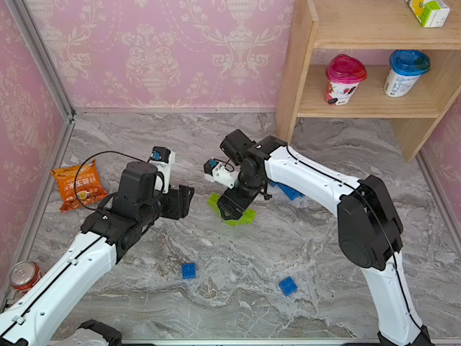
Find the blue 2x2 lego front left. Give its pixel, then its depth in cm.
(189, 270), 86.8 cm
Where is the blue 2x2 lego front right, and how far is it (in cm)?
(288, 286), 83.9 cm
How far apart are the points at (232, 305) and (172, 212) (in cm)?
29.0
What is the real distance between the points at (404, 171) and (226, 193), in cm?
60.0
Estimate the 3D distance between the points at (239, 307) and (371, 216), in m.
0.41
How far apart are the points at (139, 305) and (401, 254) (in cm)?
58.3
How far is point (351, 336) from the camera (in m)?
0.79
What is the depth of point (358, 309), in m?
0.82
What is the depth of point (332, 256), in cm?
90.7
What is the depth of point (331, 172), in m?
0.61
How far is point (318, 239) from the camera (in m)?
0.94
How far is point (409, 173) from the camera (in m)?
1.07
